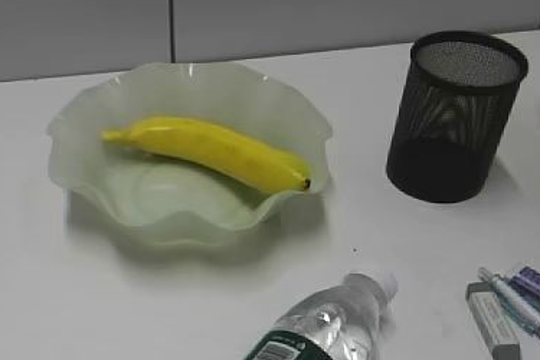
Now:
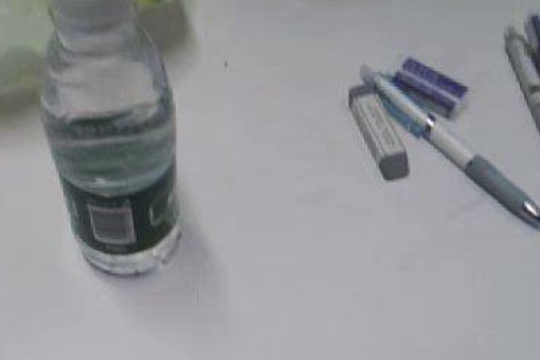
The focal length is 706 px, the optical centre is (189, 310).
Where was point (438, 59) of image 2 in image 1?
out of view
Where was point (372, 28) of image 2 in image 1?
[492, 238]
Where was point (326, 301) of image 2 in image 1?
out of view
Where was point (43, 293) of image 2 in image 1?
out of view
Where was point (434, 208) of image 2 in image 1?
out of view
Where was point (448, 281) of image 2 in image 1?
out of view
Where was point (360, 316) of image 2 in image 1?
out of view
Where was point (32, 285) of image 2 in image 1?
out of view
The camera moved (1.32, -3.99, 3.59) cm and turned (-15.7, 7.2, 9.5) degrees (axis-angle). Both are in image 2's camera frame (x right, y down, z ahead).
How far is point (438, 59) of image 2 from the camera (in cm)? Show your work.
Same point in image 1: out of view, so can't triangulate
Estimated depth: about 46.5 cm
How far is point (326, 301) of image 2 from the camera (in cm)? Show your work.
Same point in image 1: out of view, so can't triangulate
Estimated depth: about 38.6 cm
